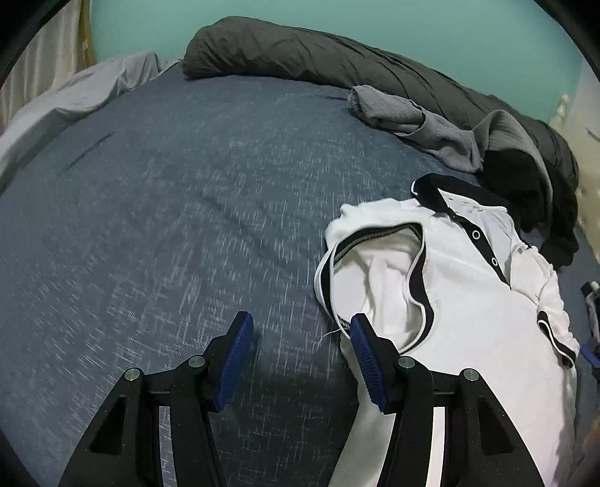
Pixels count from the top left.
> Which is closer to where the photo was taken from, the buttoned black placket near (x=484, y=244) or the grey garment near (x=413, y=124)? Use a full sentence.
In this photo, of the buttoned black placket near (x=484, y=244) and the grey garment near (x=413, y=124), the one closer to the camera is the buttoned black placket.
